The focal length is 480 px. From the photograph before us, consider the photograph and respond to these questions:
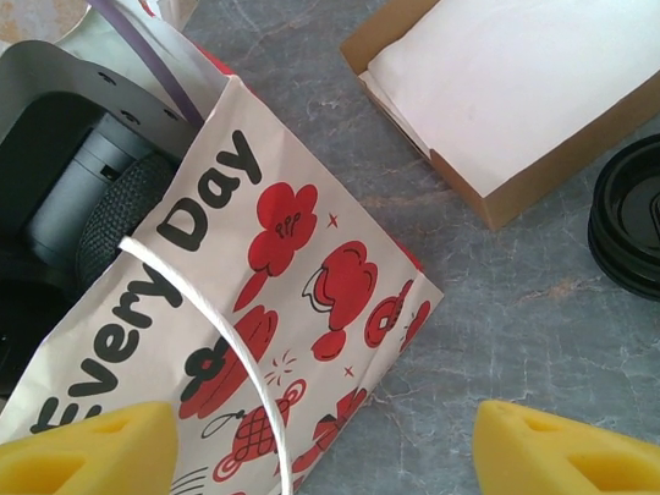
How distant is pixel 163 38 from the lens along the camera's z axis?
0.663ft

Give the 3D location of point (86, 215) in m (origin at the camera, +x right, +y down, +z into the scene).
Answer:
(-0.072, -0.009, 0.139)

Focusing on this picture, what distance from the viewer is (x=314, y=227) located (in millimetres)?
202

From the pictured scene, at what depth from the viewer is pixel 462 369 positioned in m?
0.334

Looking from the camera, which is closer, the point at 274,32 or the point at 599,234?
the point at 599,234

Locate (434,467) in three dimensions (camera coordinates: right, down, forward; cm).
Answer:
(6.9, 14.7, 31.9)

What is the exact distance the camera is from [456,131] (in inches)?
14.77

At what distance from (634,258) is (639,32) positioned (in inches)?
7.42

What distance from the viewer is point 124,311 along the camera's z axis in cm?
14.8

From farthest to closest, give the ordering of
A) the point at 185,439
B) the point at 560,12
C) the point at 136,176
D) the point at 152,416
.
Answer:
the point at 560,12 > the point at 185,439 > the point at 136,176 > the point at 152,416

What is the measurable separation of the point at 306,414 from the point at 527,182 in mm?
207

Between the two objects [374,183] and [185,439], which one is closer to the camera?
[185,439]

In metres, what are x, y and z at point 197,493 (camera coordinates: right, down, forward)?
(-0.064, 0.118, 0.228)

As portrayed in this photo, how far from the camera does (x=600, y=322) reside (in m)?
0.308

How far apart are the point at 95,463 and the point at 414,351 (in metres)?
0.305

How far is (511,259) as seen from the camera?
0.347 meters

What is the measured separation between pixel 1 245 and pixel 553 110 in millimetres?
349

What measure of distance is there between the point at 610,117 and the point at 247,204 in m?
0.259

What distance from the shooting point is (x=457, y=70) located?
396 mm

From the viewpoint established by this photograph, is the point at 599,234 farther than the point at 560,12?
No

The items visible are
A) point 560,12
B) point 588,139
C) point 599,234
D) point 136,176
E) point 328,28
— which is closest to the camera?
point 136,176

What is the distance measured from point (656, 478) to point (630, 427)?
0.264 meters

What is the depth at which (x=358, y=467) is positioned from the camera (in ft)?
1.114
